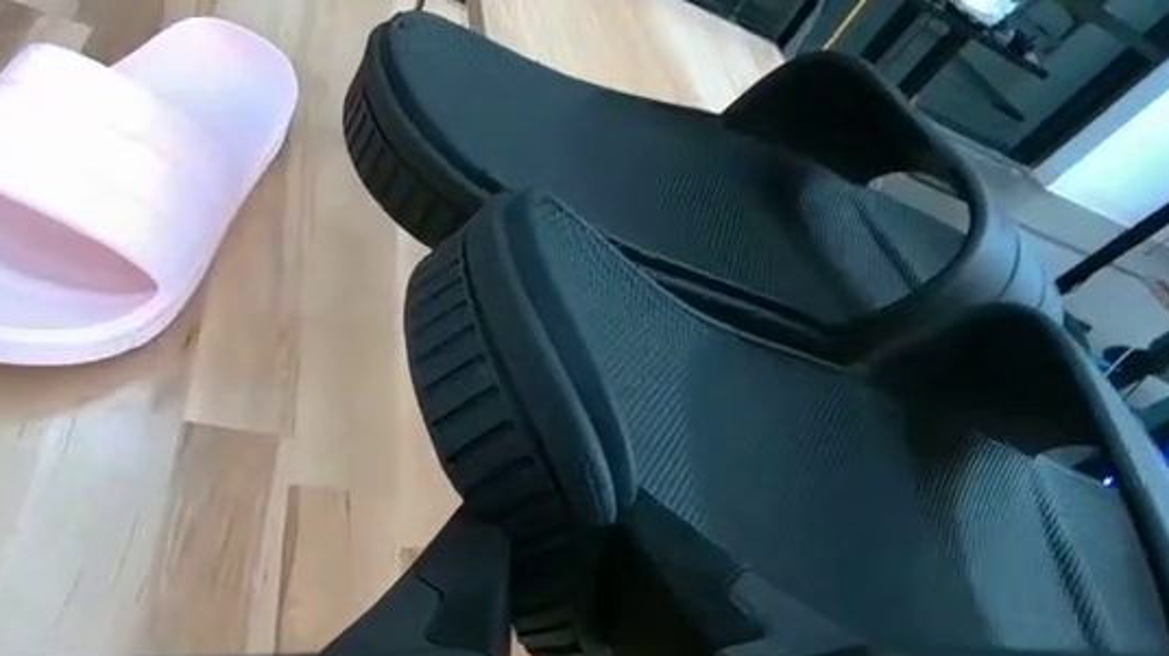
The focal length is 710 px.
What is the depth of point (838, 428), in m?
0.16
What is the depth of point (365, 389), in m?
0.33
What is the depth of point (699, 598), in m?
0.07
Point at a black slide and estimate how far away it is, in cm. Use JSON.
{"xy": [731, 197], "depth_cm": 19.9}
